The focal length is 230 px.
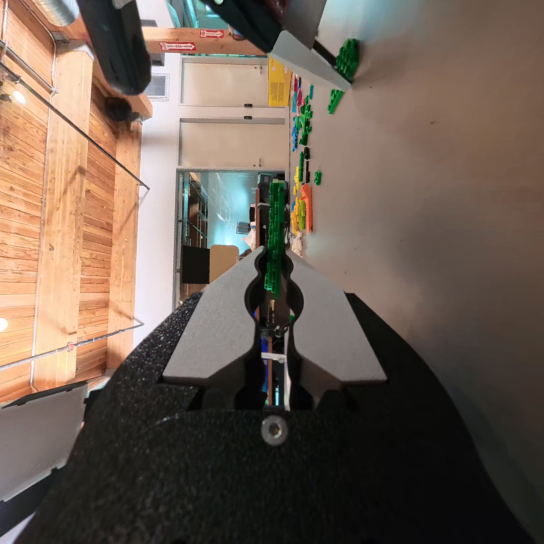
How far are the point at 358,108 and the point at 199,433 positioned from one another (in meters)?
0.196

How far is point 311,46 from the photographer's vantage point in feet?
0.486

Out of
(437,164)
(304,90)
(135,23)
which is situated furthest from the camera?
(304,90)

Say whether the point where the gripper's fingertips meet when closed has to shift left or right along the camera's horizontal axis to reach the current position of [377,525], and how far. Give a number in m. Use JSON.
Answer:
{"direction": "right", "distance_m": 0.017}

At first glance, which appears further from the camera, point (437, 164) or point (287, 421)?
point (437, 164)

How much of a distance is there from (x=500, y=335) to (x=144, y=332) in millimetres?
4611

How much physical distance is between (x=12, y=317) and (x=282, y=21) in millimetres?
3612

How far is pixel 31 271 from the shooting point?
2.589 metres

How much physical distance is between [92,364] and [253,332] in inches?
181.80

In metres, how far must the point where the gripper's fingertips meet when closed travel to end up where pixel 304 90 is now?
0.381

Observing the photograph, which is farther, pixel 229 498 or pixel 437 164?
pixel 437 164

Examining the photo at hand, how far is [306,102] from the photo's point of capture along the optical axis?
13.91 inches

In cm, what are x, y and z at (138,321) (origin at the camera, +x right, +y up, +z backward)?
(-230.9, -86.1, -395.3)

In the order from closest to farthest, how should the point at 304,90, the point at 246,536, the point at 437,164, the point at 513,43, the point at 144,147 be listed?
1. the point at 246,536
2. the point at 513,43
3. the point at 437,164
4. the point at 304,90
5. the point at 144,147

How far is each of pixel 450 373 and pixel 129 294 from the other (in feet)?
15.051

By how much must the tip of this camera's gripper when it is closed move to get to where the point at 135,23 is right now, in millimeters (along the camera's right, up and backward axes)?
(-96, 158, -7)

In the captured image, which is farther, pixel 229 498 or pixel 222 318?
pixel 222 318

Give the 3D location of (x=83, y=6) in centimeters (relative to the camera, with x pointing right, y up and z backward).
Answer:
(-11.5, 16.2, -13.9)

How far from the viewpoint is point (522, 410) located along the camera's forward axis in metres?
0.055

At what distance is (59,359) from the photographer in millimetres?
2632

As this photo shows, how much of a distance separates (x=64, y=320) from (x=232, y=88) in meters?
4.690

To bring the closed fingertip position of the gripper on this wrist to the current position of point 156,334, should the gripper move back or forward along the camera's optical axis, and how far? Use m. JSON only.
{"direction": "back", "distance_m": 0.076}

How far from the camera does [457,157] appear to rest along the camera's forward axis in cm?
7.4

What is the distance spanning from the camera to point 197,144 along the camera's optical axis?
13.932ft

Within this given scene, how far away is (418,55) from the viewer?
9.5cm

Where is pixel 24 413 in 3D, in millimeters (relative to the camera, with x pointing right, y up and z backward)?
(-585, -335, -540)

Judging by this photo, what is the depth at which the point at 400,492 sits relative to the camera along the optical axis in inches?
1.63
